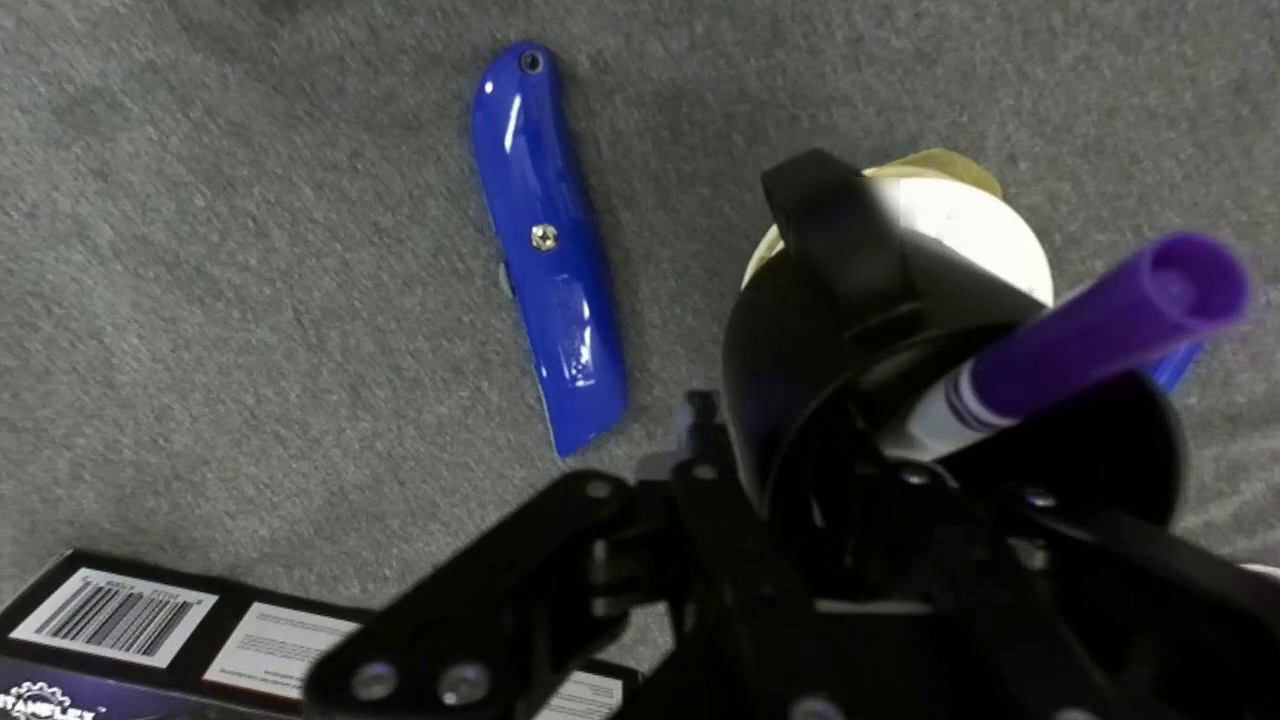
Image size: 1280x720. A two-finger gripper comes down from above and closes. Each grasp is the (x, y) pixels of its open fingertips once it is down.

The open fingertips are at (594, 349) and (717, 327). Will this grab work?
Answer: No

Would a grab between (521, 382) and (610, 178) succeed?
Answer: No

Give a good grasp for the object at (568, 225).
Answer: [[480, 280], [636, 249]]

